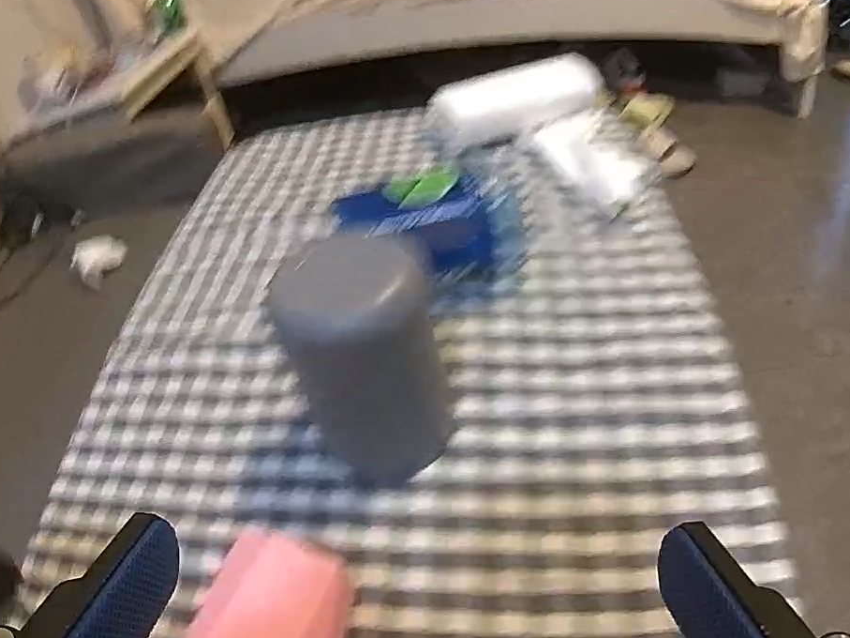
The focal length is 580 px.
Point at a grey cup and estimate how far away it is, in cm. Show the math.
Position in the image: (366, 362)
Opposite edges: (295, 372), (438, 346)
Apparent size = sqrt((438 - 295)^2 + (372 - 346)^2) = 145 px
True size: about 5.8 cm
Distance from the camera = focal length * true size / apparent size = 580 * 5.8 / 145 = 23.2 cm
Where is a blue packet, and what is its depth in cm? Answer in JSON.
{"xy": [423, 217], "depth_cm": 31.2}
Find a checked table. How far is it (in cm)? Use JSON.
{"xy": [563, 569], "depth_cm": 22.8}
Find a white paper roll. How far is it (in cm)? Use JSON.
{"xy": [516, 99], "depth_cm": 44.9}
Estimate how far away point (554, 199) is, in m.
0.407
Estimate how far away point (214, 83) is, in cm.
149.9
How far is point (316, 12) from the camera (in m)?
1.371
